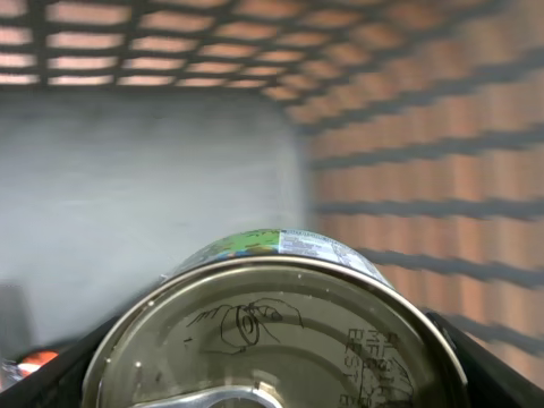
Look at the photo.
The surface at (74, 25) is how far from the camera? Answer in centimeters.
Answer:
roughly 15.5 centimeters
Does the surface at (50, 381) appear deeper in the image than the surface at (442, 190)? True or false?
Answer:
false
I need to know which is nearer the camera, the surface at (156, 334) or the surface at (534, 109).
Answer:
the surface at (156, 334)
